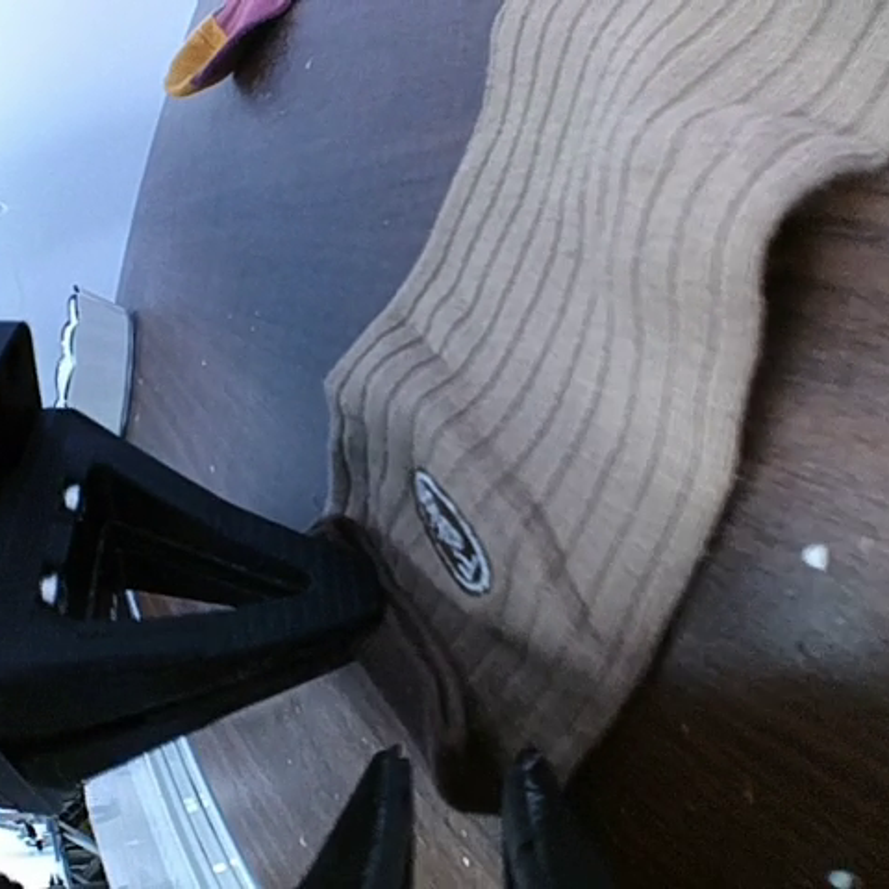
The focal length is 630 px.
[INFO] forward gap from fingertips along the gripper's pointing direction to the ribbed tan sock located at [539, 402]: 26 millimeters
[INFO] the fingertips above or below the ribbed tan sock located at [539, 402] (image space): below
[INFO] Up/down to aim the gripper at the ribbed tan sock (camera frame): up
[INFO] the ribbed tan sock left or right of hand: right
